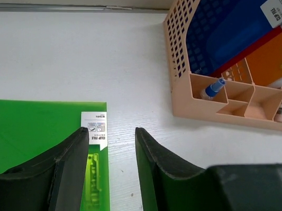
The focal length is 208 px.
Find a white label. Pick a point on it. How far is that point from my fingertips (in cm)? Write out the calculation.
Where the fingertips would meet: at (111, 130), depth ~ 14.9 cm
White label: at (94, 122), depth ~ 43.5 cm
Ahead = object depth - fingertip depth = 43.5 - 14.9 = 28.6 cm
Right of the fingertips ~ -4.7 cm
Down from the fingertips ~ 1.2 cm
Total distance = sqrt(ahead**2 + right**2 + down**2) = sqrt(28.6**2 + (-4.7)**2 + 1.2**2) = 29.0 cm
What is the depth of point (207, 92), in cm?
41.8
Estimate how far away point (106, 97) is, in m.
0.470
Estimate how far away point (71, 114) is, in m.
0.433
